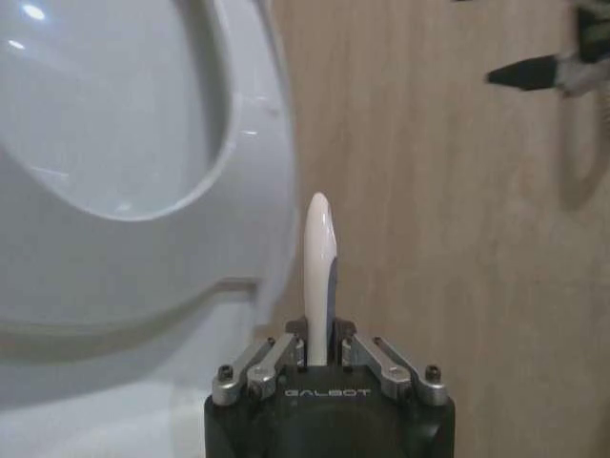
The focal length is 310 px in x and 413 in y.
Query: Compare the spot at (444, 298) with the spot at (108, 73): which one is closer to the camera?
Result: spot at (108, 73)
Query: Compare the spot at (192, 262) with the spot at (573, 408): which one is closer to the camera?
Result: spot at (192, 262)
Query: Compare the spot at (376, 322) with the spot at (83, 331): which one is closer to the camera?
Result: spot at (83, 331)
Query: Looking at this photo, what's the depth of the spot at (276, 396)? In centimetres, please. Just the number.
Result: 12.2
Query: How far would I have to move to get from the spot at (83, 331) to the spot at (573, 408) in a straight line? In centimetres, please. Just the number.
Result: 58.6
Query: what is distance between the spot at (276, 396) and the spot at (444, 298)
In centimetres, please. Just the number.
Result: 49.4
